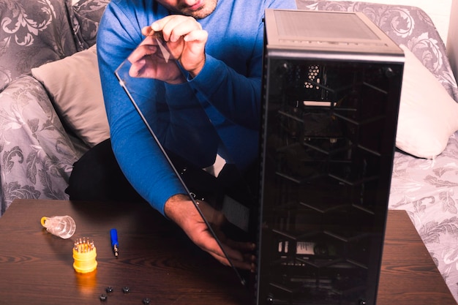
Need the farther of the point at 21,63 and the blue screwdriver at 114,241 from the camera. The point at 21,63
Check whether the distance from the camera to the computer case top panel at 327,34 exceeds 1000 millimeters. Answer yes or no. Yes
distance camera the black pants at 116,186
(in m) 2.359 meters
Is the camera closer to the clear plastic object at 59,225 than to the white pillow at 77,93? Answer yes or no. Yes
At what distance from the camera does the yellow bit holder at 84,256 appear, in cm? 168.5 centimeters
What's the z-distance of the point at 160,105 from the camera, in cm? 158.4 centimeters
